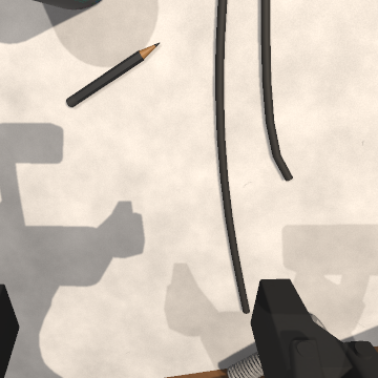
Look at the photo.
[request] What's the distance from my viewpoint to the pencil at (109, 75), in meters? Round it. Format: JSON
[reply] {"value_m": 0.29}
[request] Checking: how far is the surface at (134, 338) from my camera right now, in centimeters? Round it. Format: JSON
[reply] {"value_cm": 38}
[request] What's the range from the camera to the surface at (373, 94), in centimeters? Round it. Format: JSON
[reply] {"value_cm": 29}
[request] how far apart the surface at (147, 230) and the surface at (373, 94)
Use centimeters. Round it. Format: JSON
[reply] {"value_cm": 20}
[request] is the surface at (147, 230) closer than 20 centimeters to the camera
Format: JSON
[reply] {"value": false}
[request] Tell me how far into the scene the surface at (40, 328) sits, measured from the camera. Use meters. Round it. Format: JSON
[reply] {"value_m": 0.38}
